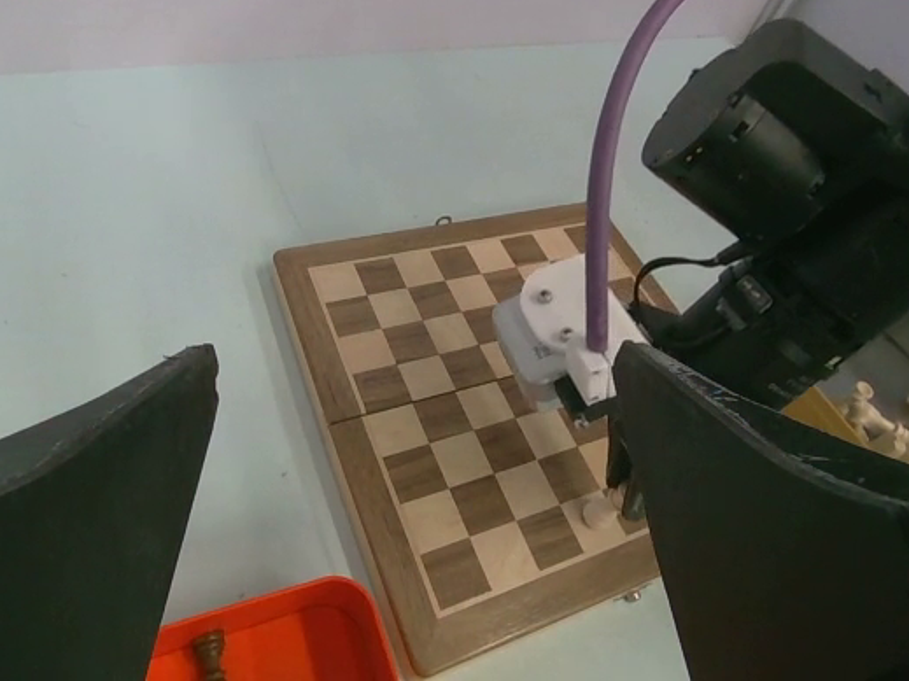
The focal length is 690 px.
1. Compared with the spot now at the image centre, does the red tray at (317, 629) slip out of the picture earlier or later when the camera turns left?
later
2. Scanning this image left to right, as in English, would you reach the red tray at (317, 629) after or before the centre?
before
